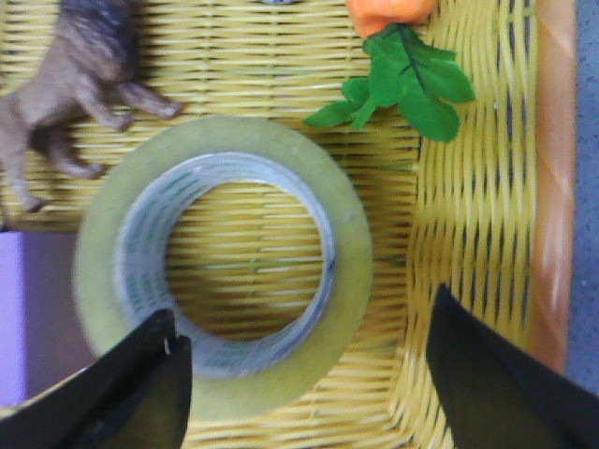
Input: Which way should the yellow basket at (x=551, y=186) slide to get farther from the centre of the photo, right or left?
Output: Right
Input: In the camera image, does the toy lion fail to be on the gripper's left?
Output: No
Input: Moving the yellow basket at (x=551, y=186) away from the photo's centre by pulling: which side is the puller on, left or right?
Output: Right
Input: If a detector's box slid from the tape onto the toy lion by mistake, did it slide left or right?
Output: Left
